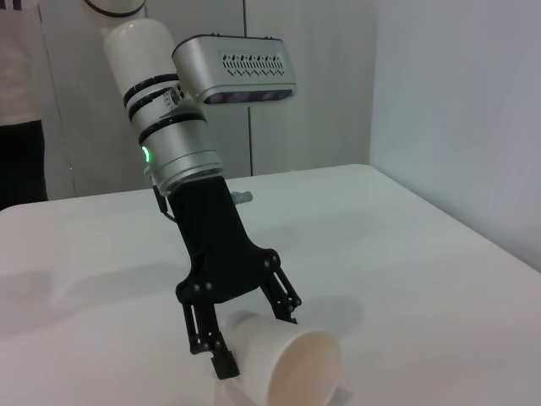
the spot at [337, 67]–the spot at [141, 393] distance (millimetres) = 1086
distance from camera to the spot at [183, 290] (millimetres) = 383
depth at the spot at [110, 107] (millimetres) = 1815
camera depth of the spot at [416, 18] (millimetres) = 834
